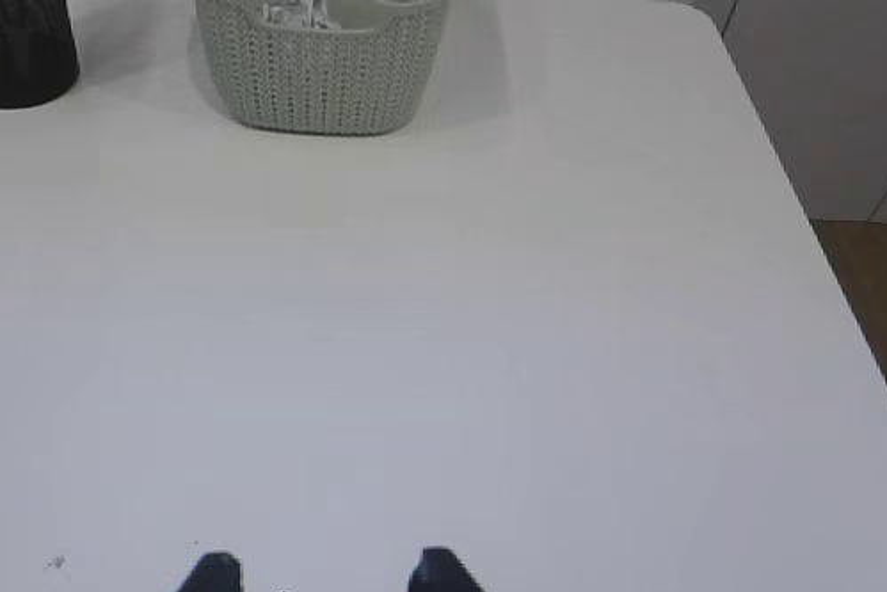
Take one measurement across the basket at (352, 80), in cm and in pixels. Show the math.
Actual size ≈ 13.2 cm
Edge pixels: (210, 67), (431, 67)
Apparent size = 431 - 210 = 221 px
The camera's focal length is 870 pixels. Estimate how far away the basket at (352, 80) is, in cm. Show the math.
Distance = focal length · actual size / apparent size = 870 · 13.2 / 221 = 52.0 cm
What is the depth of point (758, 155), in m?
0.547
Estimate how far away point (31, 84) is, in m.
0.549
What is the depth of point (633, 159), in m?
0.541
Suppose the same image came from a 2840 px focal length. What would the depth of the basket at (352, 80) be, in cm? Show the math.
Distance = focal length · actual size / apparent size = 2840 · 13.2 / 221 = 169.6 cm
